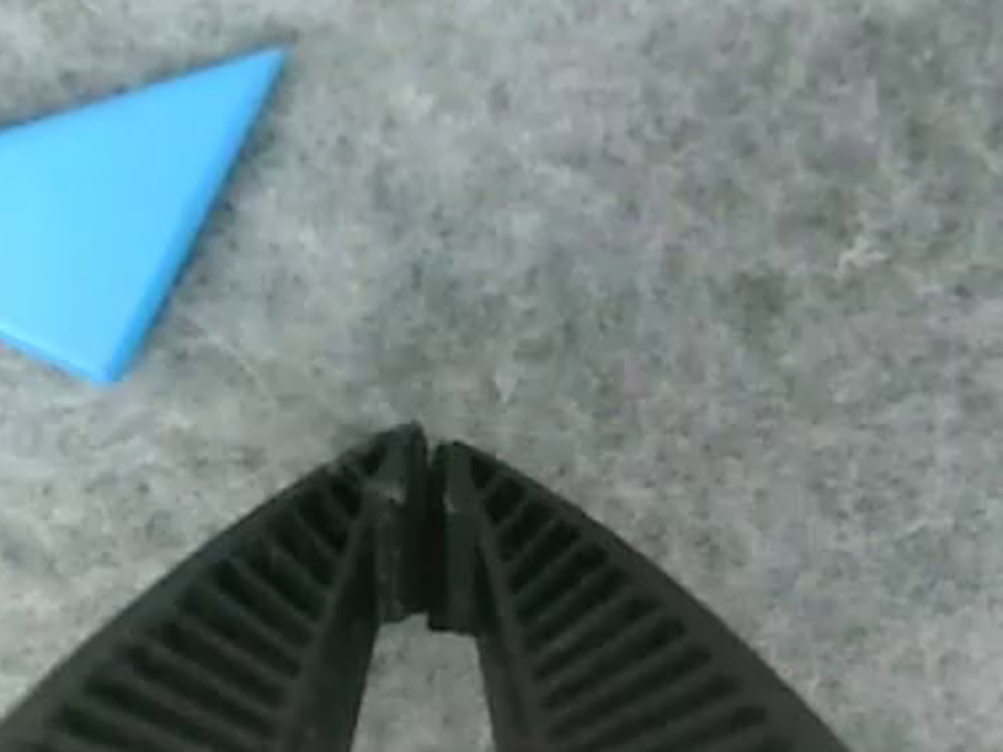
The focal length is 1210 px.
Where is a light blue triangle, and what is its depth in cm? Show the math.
Position in the image: (46, 225)
Edges: (11, 125), (88, 380)
Size in pixels = sqrt((88 - 11)**2 + (380 - 125)**2) = 266 px
Physical size ~ 2.3 cm
Depth = focal length * physical size / size in pixels = 1210 * 2.3 / 266 = 10.5 cm
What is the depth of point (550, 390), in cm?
12.2
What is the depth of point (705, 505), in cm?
12.6
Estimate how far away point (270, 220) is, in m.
0.117
